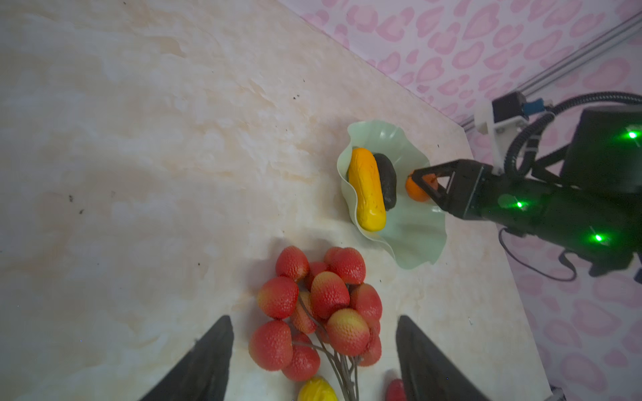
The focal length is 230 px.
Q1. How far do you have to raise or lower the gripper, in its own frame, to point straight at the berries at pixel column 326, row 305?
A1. Down by 92 mm.

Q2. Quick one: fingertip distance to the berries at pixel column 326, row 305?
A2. Roughly 128 mm.

